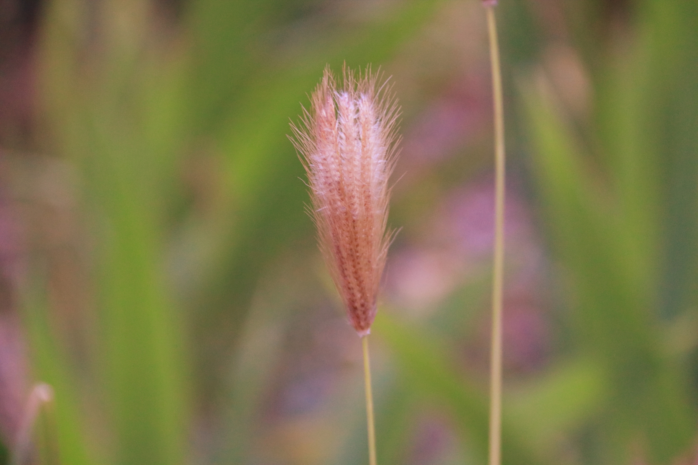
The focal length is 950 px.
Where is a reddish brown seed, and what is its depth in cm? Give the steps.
Pixel: (350, 182)
Endpoints: (345, 69), (360, 335)
Apparent size = √((360 − 345)² + (335 − 69)²) = 266 px
Physical size ≈ 6.9 cm
Distance from the camera = focal length × physical size ÷ apparent size = 950 × 6.9 ÷ 266 = 24.6 cm
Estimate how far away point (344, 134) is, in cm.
24.6
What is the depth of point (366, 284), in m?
0.245
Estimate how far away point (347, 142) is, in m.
0.246
